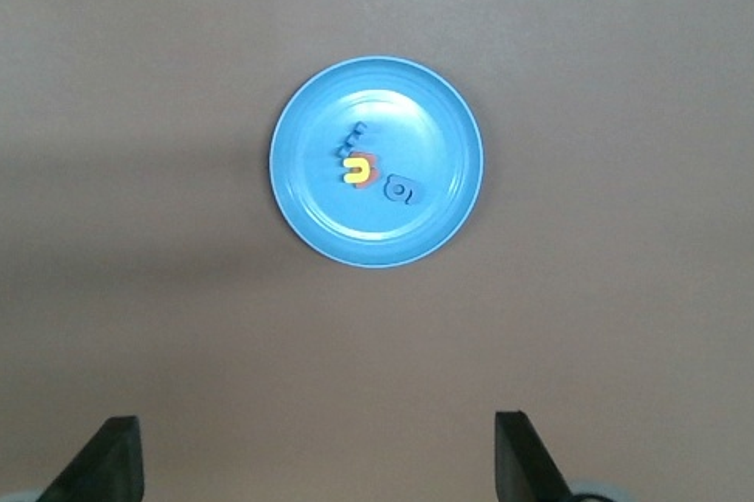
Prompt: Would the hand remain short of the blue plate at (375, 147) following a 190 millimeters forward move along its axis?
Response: Yes

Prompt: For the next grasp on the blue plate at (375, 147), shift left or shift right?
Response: Right.

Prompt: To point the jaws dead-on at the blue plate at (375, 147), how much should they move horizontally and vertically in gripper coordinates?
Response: 30 millimeters right, 65 millimeters up.

